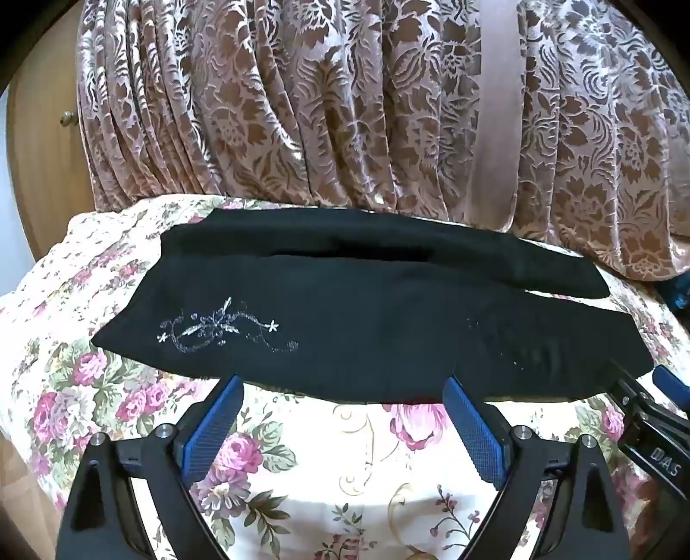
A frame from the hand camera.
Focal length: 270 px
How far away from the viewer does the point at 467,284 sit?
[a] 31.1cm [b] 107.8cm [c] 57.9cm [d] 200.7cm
[a]
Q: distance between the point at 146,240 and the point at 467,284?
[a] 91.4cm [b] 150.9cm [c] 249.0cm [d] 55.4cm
[d]
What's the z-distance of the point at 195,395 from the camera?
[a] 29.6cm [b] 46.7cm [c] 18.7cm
[c]
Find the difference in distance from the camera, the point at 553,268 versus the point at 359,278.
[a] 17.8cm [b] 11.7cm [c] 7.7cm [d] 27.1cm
[c]
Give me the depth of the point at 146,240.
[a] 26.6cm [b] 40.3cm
[b]
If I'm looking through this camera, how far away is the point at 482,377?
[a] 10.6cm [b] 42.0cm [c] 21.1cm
[c]
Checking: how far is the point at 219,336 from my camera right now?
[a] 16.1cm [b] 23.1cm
[b]
